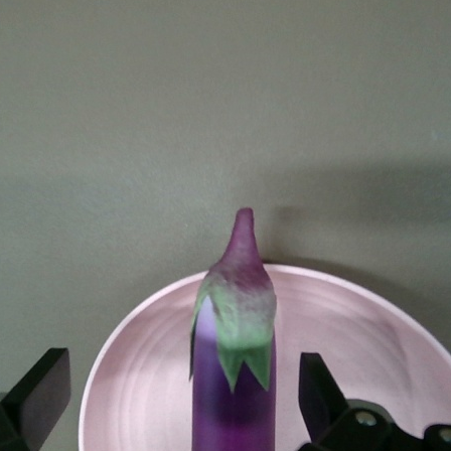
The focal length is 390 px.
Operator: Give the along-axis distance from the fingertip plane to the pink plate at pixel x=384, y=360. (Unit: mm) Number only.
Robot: 24
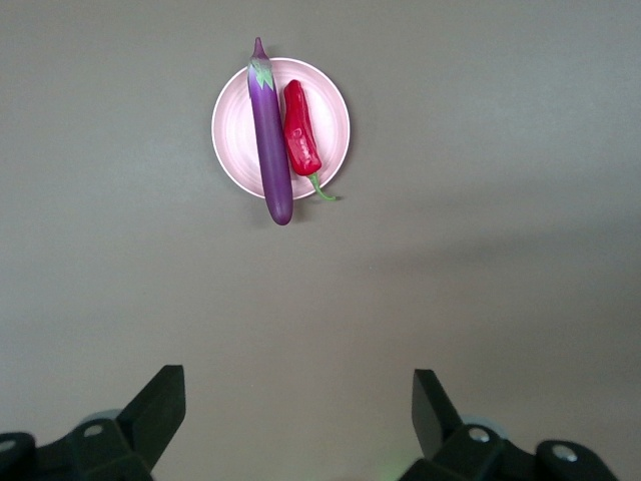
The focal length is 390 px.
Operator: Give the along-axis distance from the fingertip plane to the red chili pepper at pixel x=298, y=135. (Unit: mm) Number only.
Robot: 384
